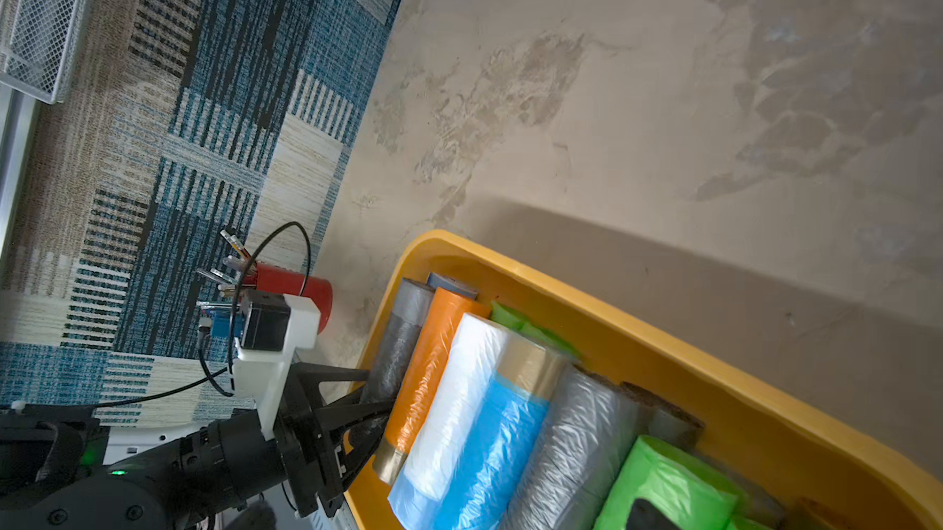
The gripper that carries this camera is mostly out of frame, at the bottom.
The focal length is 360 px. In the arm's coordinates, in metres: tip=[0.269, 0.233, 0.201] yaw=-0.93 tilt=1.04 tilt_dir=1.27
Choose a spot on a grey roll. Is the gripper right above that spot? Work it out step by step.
Grey roll: at (591, 429)
Spot straight below the gripper: (611, 489)
Offset right in the image ≈ -0.006 m
Offset up in the image ≈ 0.025 m
Image right, in the arm's axes = (cos(yaw), sin(yaw)) = (cos(-0.93), sin(-0.93)) = (0.598, -0.802)
Image up, in the arm's axes = (-sin(yaw), cos(yaw)) = (0.802, 0.598)
Move = offset right × image right + offset up × image up = -0.006 × (0.598, -0.802) + 0.025 × (0.802, 0.598) = (0.016, 0.020) m
Goal = tip + move = (0.269, 0.233) + (0.016, 0.020) = (0.285, 0.253) m
Distance to move = √(0.016² + 0.020²) = 0.026 m
Lined up (within 0.02 m)? 0.026 ≥ 0.02, so no
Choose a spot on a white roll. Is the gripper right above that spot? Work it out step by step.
White roll: at (480, 338)
Spot straight below the gripper: (611, 489)
Offset right in the image ≈ -0.078 m
Offset up in the image ≈ 0.082 m
Image right, in the arm's axes = (cos(yaw), sin(yaw)) = (cos(-0.93), sin(-0.93)) = (0.598, -0.802)
Image up, in the arm's axes = (-sin(yaw), cos(yaw)) = (0.802, 0.598)
Move = offset right × image right + offset up × image up = -0.078 × (0.598, -0.802) + 0.082 × (0.802, 0.598) = (0.019, 0.112) m
Goal = tip + move = (0.269, 0.233) + (0.019, 0.112) = (0.288, 0.345) m
Distance to move = √(0.019² + 0.112²) = 0.114 m
Lined up (within 0.02 m)? 0.114 ≥ 0.02, so no
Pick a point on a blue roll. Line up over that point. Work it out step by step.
Blue roll: at (516, 401)
Spot straight below the gripper: (611, 489)
Offset right in the image ≈ -0.050 m
Offset up in the image ≈ 0.041 m
Image right, in the arm's axes = (cos(yaw), sin(yaw)) = (cos(-0.93), sin(-0.93)) = (0.598, -0.802)
Image up, in the arm's axes = (-sin(yaw), cos(yaw)) = (0.802, 0.598)
Move = offset right × image right + offset up × image up = -0.050 × (0.598, -0.802) + 0.041 × (0.802, 0.598) = (0.003, 0.065) m
Goal = tip + move = (0.269, 0.233) + (0.003, 0.065) = (0.272, 0.298) m
Distance to move = √(0.003² + 0.065²) = 0.065 m
Already lined up (within 0.02 m)? 0.065 ≥ 0.02, so no
